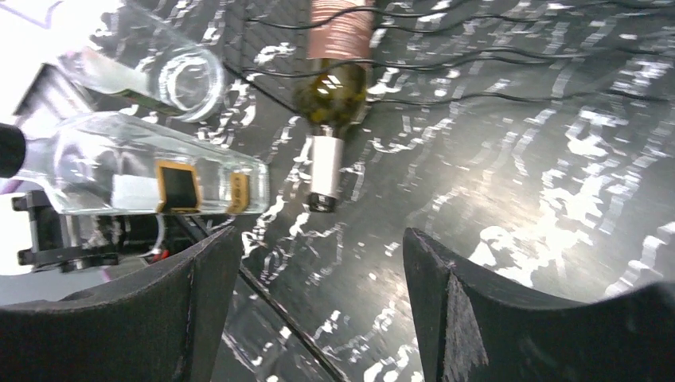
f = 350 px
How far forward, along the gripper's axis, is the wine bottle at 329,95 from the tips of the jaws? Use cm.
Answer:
Approx. 18.4 cm
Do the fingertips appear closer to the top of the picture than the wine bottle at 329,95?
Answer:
No
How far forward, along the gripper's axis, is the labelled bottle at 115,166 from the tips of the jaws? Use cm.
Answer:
Approx. 7.4 cm
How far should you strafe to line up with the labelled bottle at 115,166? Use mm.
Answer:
Left: 133 mm
